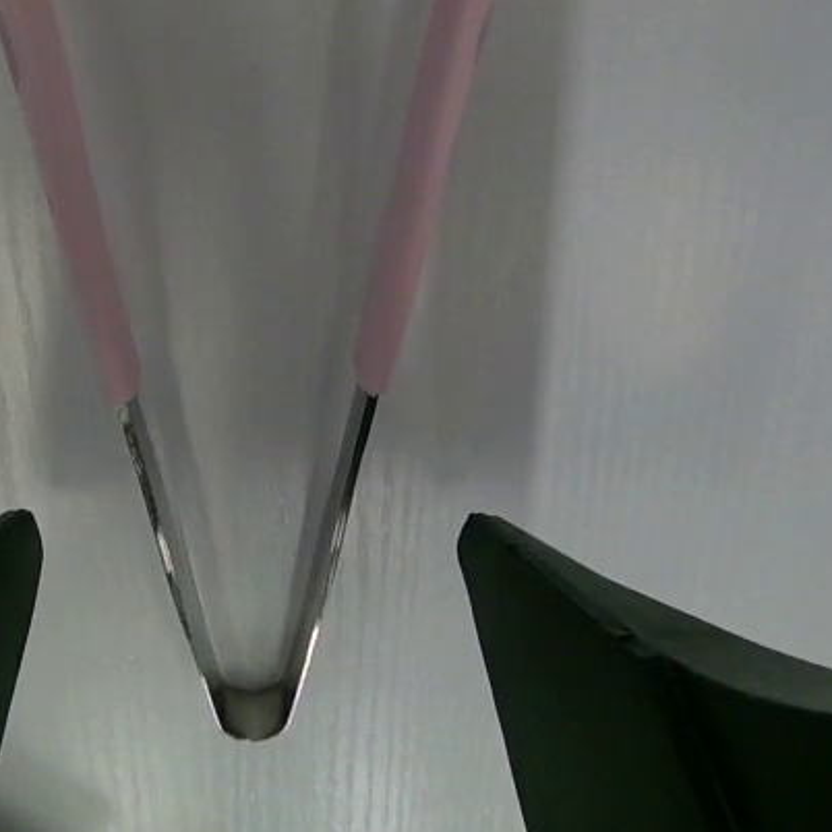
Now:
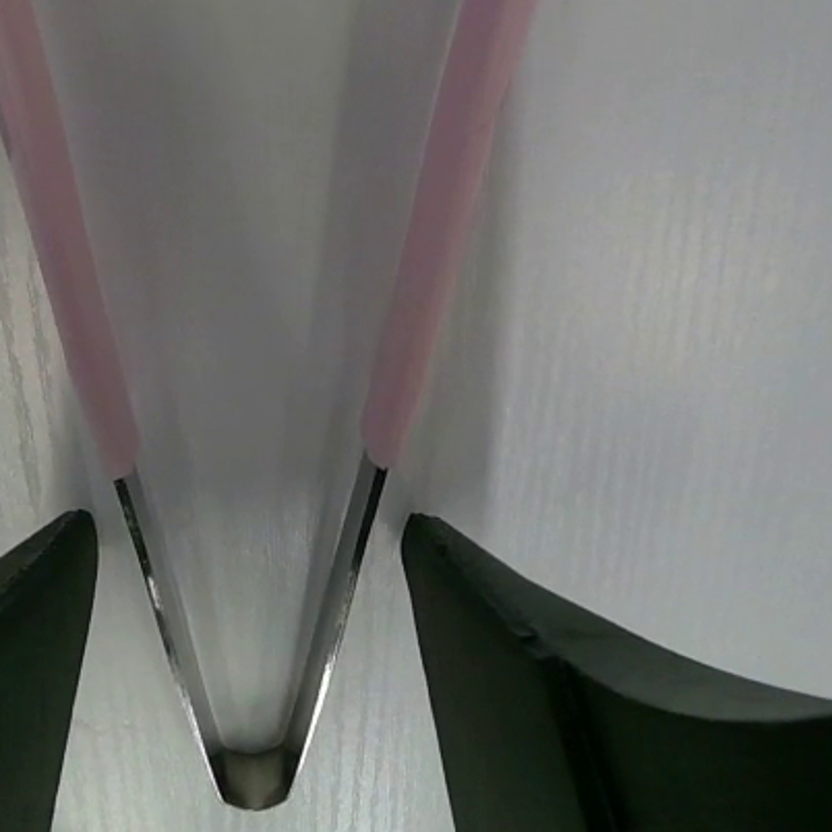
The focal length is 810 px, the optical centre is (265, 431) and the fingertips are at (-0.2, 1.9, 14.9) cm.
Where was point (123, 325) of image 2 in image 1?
[123, 262]
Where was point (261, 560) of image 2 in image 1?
[259, 497]
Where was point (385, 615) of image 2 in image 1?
[379, 557]
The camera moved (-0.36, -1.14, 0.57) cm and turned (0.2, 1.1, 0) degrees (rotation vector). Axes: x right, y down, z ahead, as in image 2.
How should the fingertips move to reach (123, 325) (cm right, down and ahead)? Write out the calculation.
Same point in image 1: (123, 262)
Lens distortion: small
Without the rotation = (123, 262) rotated by (-0.2, -1.1, 0) degrees = (107, 264)
Shift in y = 264 − 325 = -61 px
Pixels from centre = 264 − 431 = -167 px
Depth = (focal length × move down − pixels from centre × move ahead) / shift = (810 × (-1.14) − (-167) × 0.57) / (-61) = (-923.4 − (-95.19)) / (-61) = -828.21 / (-61) = 13.6 cm
Right of the camera = (x − centre x) × depth / focal length = (123 − 265) × 13.6 / 810 = -2.4 cm
Down from the camera = (y − centre y) × depth / focal length = (325 − 431) × 13.6 / 810 = -1.8 cm
Offset = (right, down, depth) − fingertips = (-2.4, -1.8, 13.6) − (-0.2, 1.9, 14.9) = (-2.2, -3.7, -1.3) cm
Is that point where the fingertips would close? no
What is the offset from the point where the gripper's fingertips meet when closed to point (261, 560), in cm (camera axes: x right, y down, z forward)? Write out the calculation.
Same point in image 1: (259, 497)
Lens distortion: small
Without the rotation = (259, 497) rotated by (-0.2, -1.1, 0) degrees = (243, 500)
Shift in y = 500 − 560 = -60 px
Pixels from centre = 500 − 431 = 69 px
Depth = (focal length × move down − pixels from centre × move ahead) / shift = (810 × (-1.14) − 69 × 0.57) / (-60) = (-923.4 − 39.33) / (-60) = -962.73 / (-60) = 16.0 cm
Right of the camera = (x − centre x) × depth / focal length = (261 − 265) × 16.0 / 810 = -0.1 cm
Down from the camera = (y − centre y) × depth / focal length = (560 − 431) × 16.0 / 810 = 2.5 cm
Offset = (right, down, depth) − fingertips = (-0.1, 2.5, 16.0) − (-0.2, 1.9, 14.9) = (0.1, 0.6, 1.1) cm
Is that point where the fingertips would close? maybe
